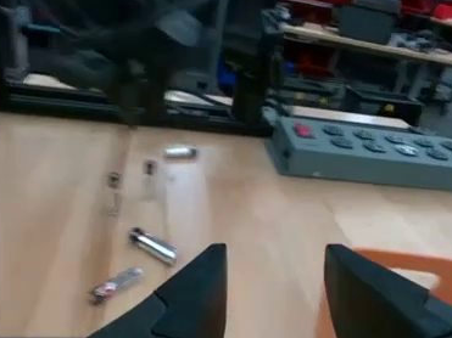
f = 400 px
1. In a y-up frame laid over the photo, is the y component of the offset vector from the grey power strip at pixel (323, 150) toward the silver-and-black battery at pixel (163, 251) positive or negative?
negative
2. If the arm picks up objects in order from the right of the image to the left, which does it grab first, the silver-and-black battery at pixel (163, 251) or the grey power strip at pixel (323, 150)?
the grey power strip
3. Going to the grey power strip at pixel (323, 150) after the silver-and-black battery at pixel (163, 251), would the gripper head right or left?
right
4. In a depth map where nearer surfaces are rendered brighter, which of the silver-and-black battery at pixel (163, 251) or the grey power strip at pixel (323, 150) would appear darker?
the grey power strip
